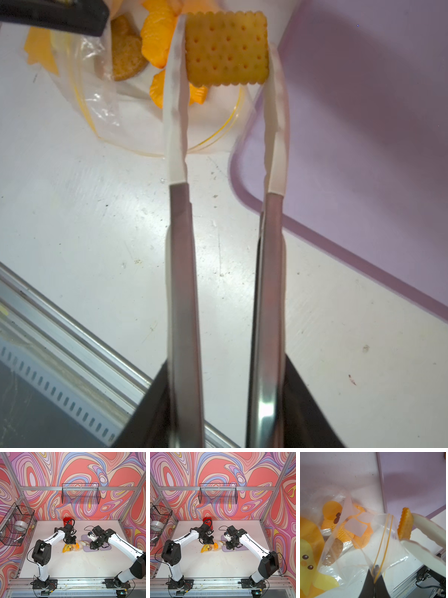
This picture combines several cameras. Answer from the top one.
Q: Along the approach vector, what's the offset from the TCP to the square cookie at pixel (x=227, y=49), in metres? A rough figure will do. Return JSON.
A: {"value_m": 0.09}
